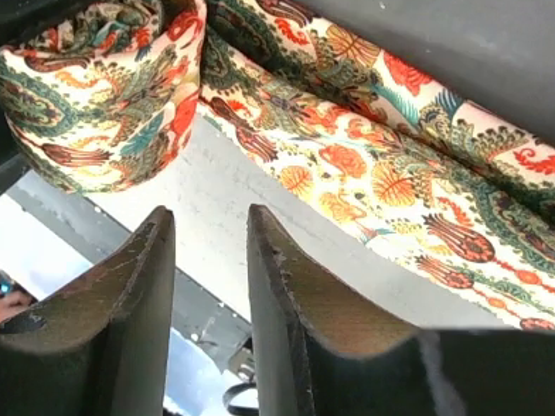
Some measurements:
Taken left-right from the claw, the fabric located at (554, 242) is located 0.08 m right.
